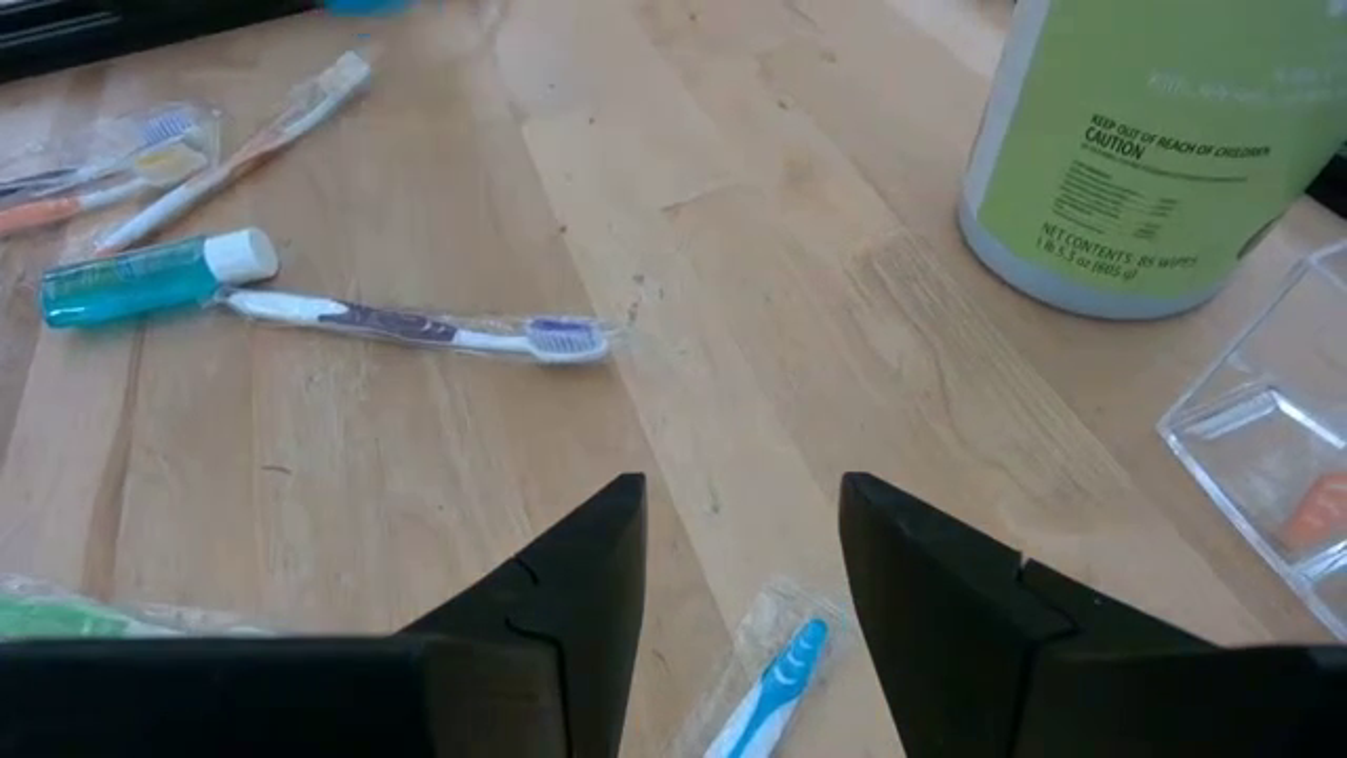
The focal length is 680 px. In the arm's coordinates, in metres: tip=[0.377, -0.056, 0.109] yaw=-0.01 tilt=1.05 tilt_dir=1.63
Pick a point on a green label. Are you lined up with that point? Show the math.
Green label: at (1175, 129)
Spot straight below the gripper: (757, 684)
Error right in the picture: about 0.130 m
Error up in the picture: about 0.124 m
Picture right, in the arm's axes = (cos(yaw), sin(yaw)) = (cos(-0.01), sin(-0.01)) = (1.000, -0.010)
Picture up, in the arm's axes = (-sin(yaw), cos(yaw)) = (0.010, 1.000)
Move = error right * picture right + error up * picture up = 0.130 * (1.000, -0.010) + 0.124 * (0.010, 1.000) = (0.131, 0.123) m
Goal = tip + move = (0.377, -0.056) + (0.131, 0.123) = (0.508, 0.067) m
Length of the move = sqrt(0.131^2 + 0.123^2) = 0.180 m
Lined up (within 0.02 m)? 0.180 >= 0.02, so no
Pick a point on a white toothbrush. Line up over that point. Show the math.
White toothbrush: at (563, 340)
Spot straight below the gripper: (757, 684)
Error right in the picture: about -0.064 m
Error up in the picture: about 0.117 m
Picture right, in the arm's axes = (cos(yaw), sin(yaw)) = (cos(-0.01), sin(-0.01)) = (1.000, -0.010)
Picture up, in the arm's axes = (-sin(yaw), cos(yaw)) = (0.010, 1.000)
Move = error right * picture right + error up * picture up = -0.064 * (1.000, -0.010) + 0.117 * (0.010, 1.000) = (-0.063, 0.118) m
Goal = tip + move = (0.377, -0.056) + (-0.063, 0.118) = (0.314, 0.062) m
Length of the move = sqrt((-0.063)^2 + 0.118^2) = 0.134 m
Lined up before moving (within 0.02 m)? 0.134 >= 0.02, so no
